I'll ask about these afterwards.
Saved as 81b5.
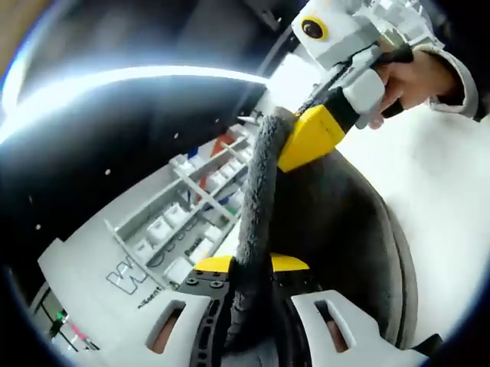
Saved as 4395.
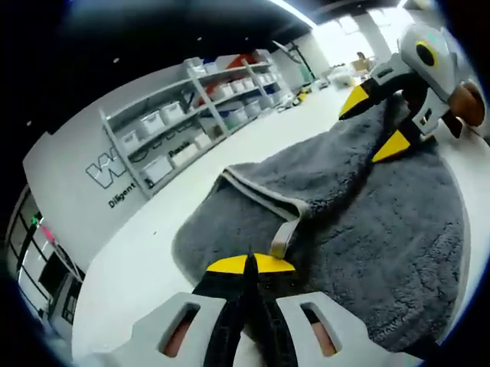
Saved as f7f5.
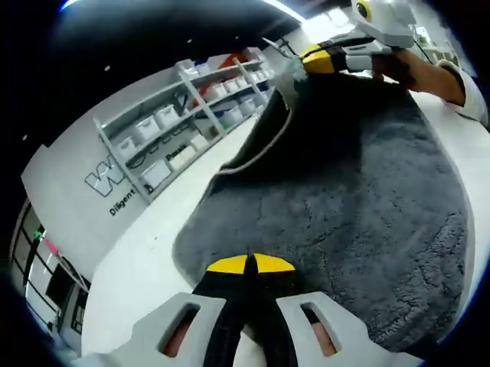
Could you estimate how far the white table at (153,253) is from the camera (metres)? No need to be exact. About 0.3 metres.
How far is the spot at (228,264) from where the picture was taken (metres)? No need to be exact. About 0.1 metres.
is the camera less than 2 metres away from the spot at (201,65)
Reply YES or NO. NO.
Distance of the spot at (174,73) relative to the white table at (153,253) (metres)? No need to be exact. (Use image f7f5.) About 3.0 metres.
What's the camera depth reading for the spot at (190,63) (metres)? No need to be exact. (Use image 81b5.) About 2.2 metres.
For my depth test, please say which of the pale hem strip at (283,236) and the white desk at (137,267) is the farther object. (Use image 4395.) The white desk.
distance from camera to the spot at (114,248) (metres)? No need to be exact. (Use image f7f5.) About 0.5 metres.
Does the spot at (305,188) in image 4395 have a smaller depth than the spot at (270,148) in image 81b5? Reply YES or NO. NO.
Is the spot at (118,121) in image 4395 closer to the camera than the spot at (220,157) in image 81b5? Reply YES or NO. YES.
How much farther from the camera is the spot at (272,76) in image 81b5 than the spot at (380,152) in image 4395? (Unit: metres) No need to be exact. 5.0 metres.
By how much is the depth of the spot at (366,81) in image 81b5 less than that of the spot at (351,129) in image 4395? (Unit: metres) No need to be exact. 0.1 metres.
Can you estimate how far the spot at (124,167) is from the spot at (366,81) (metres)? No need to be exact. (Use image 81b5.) About 3.1 metres.
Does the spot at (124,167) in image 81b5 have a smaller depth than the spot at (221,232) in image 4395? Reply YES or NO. NO.
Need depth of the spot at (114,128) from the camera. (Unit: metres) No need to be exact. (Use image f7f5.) About 1.6 metres.
